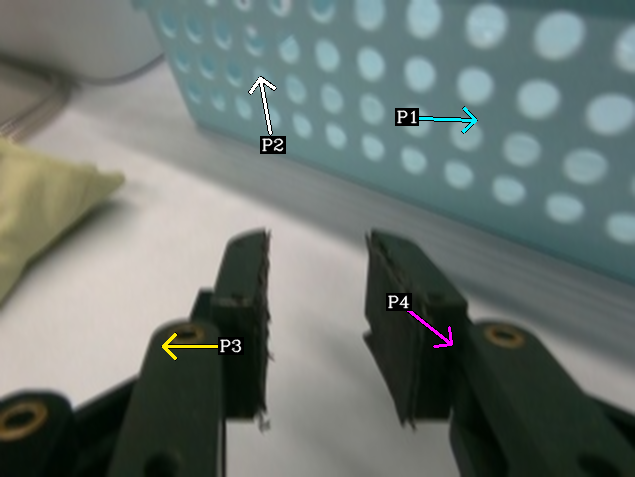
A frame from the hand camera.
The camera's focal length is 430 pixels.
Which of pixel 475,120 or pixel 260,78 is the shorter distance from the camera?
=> pixel 475,120
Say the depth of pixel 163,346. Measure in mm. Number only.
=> 63
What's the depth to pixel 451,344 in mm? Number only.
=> 75
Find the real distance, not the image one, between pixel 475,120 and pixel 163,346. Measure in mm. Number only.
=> 100
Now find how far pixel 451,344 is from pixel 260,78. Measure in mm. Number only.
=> 121
